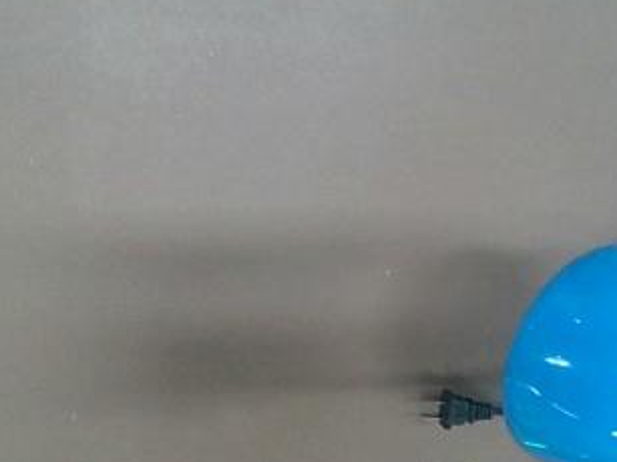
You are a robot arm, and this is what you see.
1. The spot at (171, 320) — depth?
Approximately 57.1 centimeters.
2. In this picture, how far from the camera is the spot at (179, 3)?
Maybe 52.9 centimeters.
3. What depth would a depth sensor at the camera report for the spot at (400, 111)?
That's 55.6 centimeters.
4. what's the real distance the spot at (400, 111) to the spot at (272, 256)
approx 13.9 centimeters
